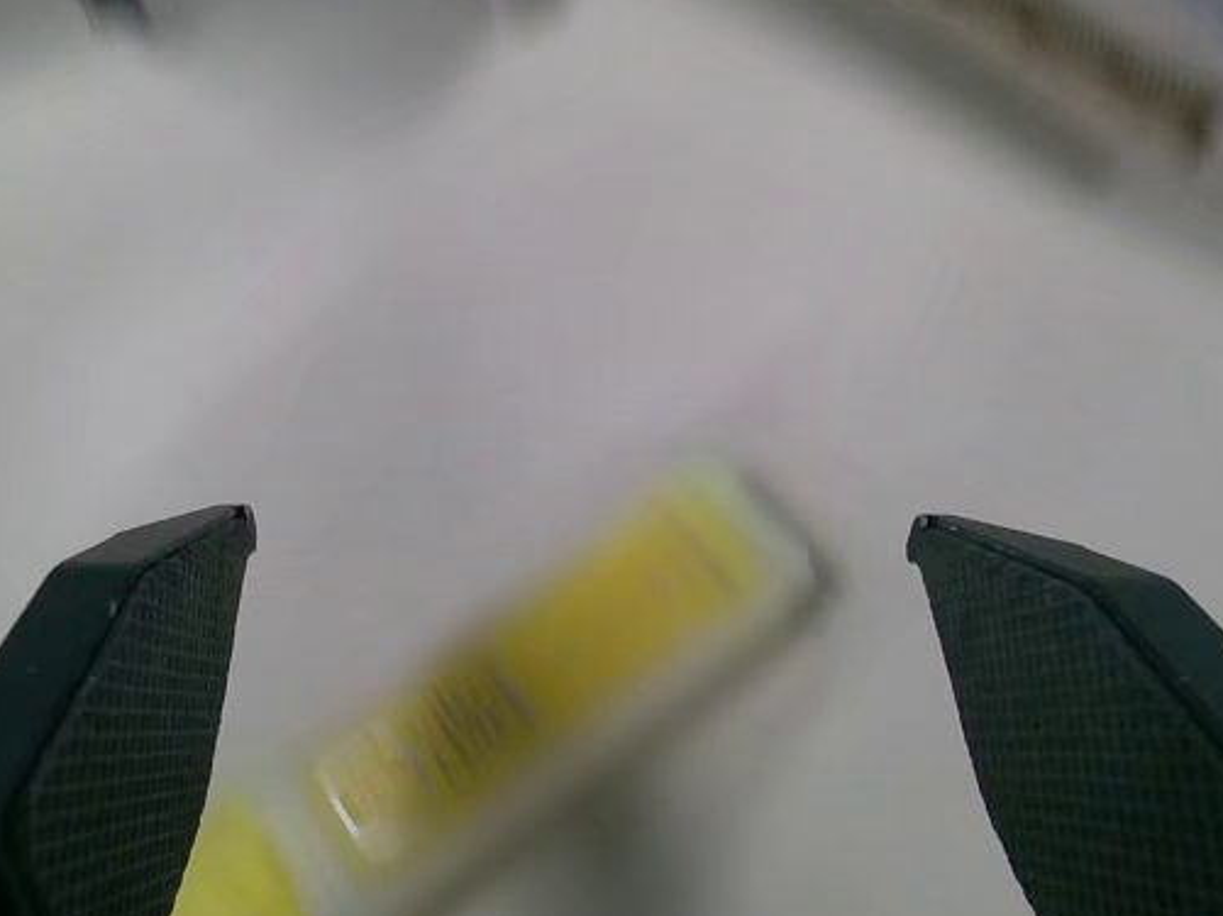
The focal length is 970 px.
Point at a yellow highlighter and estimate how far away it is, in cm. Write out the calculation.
Position in the image: (313, 865)
Opposite edges: (382, 706), (497, 848)
Apparent size = sqrt((497 - 382)^2 + (848 - 706)^2) = 183 px
Real size: about 2.4 cm
Distance from the camera = focal length * real size / apparent size = 970 * 2.4 / 183 = 12.7 cm
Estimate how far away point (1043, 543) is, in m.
0.087
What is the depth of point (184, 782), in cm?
8.0
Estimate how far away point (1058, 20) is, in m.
0.158
